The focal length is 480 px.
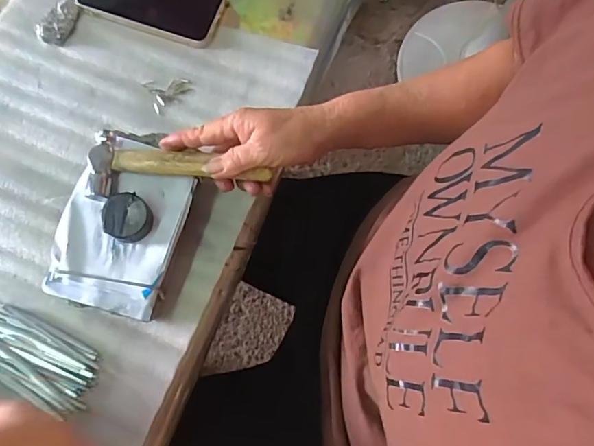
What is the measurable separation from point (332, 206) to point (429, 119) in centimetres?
19.6

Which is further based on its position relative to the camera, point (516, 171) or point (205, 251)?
point (205, 251)

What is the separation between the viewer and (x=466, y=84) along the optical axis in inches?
15.78

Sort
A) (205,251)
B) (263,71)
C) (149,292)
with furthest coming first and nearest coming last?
(263,71) → (205,251) → (149,292)

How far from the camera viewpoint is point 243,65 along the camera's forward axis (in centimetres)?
51.0

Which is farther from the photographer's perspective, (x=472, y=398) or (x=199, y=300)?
(x=199, y=300)

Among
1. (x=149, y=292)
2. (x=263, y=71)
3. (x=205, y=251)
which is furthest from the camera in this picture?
(x=263, y=71)

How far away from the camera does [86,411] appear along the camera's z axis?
1.363 ft

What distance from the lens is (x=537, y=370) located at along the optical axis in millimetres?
201

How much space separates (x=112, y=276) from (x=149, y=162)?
102 mm

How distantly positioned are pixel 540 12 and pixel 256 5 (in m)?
0.304

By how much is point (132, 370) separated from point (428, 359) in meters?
0.274

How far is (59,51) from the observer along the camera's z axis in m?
0.506

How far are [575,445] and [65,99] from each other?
0.507 meters

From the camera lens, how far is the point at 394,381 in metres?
0.298

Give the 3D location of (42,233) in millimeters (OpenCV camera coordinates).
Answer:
(-240, 10, 453)

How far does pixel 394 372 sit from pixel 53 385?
0.981ft

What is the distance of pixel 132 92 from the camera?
0.501 metres

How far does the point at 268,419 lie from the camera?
0.583 m

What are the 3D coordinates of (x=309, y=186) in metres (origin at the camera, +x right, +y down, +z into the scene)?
(0.015, -0.043, 0.575)

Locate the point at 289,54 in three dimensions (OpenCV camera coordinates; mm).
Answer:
(-8, -176, 504)

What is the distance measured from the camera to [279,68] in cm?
50.3

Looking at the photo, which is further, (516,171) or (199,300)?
(199,300)
